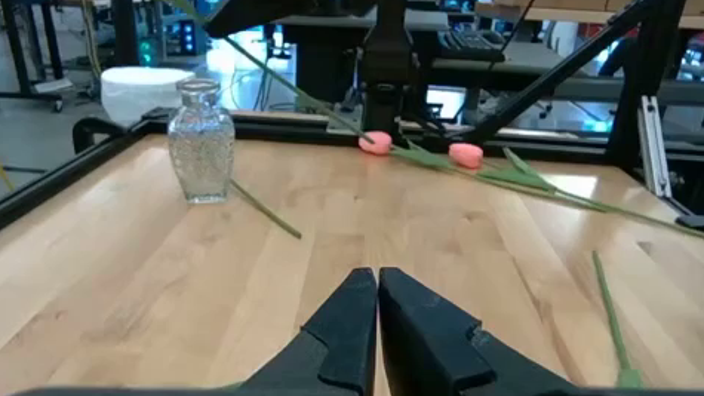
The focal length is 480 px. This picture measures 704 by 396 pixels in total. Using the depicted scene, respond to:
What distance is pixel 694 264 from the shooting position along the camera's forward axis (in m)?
0.48

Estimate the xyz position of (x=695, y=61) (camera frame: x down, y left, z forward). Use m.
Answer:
(-0.746, -1.883, 2.711)

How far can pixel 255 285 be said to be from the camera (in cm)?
39.4

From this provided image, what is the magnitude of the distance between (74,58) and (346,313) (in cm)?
551.0

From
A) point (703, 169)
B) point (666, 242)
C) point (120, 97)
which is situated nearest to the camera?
point (666, 242)

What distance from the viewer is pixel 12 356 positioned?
0.985ft

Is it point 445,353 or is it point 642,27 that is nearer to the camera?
point 445,353

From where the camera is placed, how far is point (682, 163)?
2.432ft

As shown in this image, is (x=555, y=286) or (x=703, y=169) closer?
(x=555, y=286)

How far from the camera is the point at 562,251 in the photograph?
485 millimetres

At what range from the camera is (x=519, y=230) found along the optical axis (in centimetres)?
52.1

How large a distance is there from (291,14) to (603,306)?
342 millimetres

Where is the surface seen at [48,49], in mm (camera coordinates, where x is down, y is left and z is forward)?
(-1302, 2670, 4121)

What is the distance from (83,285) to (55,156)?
3.21 m

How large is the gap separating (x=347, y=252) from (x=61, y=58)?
16.978 feet

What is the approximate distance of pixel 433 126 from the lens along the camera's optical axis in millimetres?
779

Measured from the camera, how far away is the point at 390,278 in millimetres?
102
